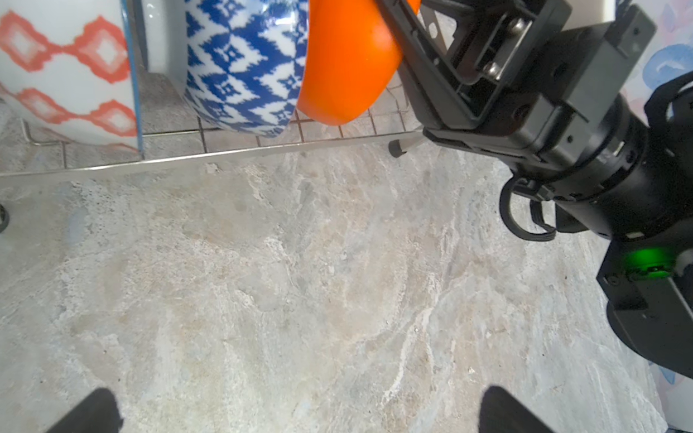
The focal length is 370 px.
Between pixel (296, 78) and the blue patterned bowl at (241, 0), the distance is 0.034 metres.
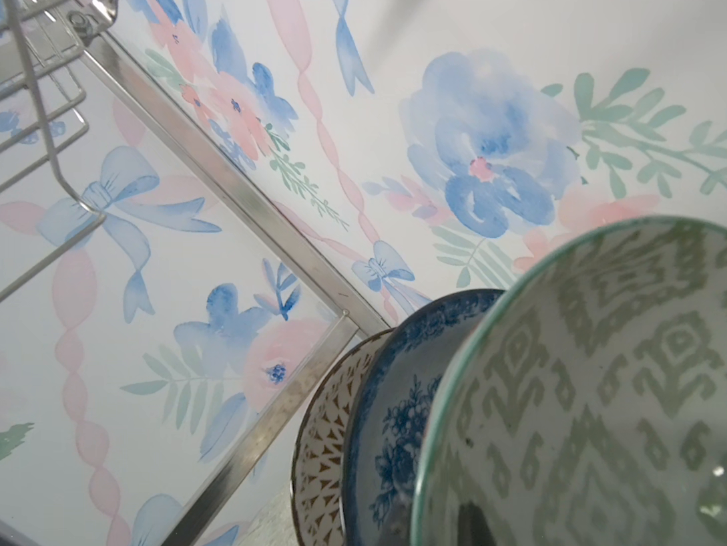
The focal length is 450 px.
Between pixel (372, 201) and the blue floral bowl at (398, 428), the distance is 0.335 metres.
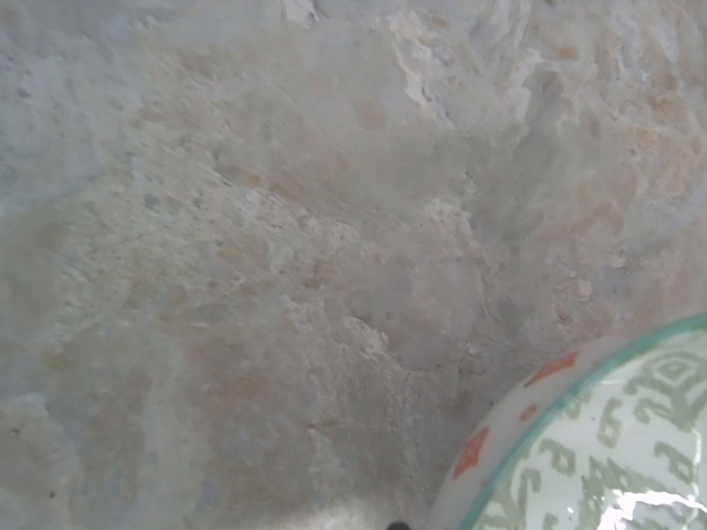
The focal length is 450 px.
Between pixel (398, 434) and the small round green-grey patterned bowl at (695, 504), the distance is 0.084 metres.
